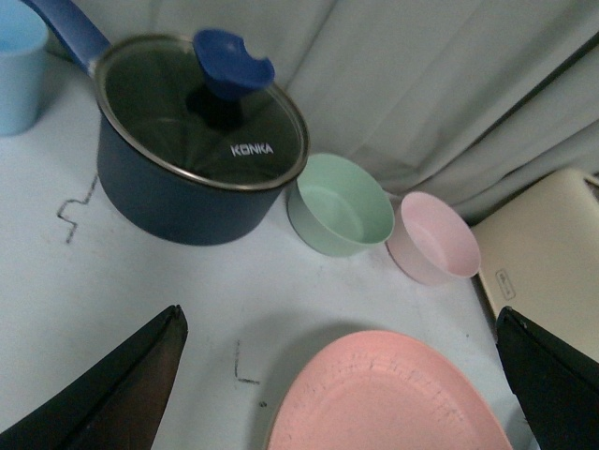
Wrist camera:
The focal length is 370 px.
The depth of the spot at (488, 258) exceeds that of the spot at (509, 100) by 0.121 meters.
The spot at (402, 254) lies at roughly 0.425 meters from the camera.
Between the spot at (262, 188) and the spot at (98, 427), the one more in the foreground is the spot at (98, 427).
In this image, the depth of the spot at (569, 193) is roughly 0.416 meters.
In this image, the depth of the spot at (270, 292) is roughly 0.334 meters.
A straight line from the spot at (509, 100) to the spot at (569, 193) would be 0.139 meters long.
